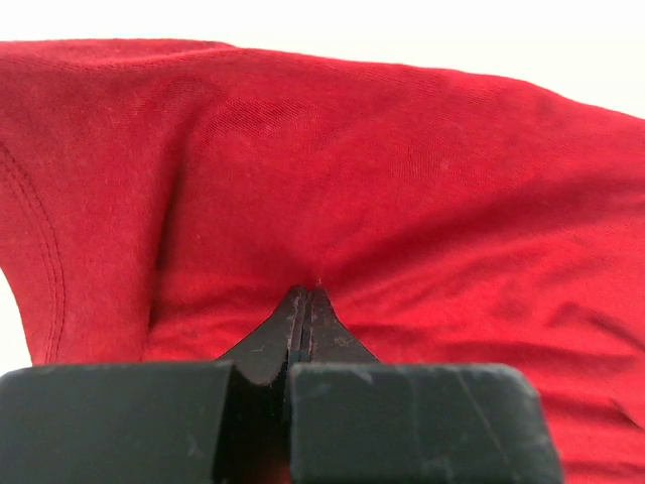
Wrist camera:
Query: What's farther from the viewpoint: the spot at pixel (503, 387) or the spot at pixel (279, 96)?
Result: spot at pixel (279, 96)
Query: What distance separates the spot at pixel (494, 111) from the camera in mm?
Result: 125
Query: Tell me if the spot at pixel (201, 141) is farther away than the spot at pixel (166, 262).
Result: no
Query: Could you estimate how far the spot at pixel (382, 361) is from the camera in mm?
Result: 175
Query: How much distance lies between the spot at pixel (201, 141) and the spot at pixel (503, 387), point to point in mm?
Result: 119
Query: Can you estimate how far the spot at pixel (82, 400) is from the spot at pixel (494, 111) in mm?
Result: 132
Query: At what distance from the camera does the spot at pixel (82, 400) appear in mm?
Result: 32
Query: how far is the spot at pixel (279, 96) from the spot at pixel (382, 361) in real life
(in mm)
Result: 118
